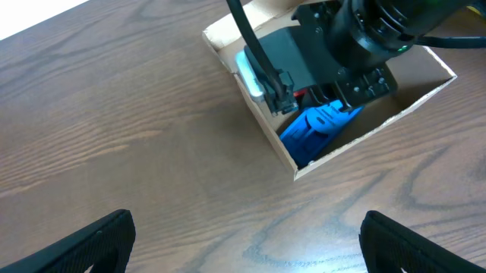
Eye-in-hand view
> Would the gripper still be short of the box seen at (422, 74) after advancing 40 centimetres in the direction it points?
no
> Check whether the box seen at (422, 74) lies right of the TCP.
yes
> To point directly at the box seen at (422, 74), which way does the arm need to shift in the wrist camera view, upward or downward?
up
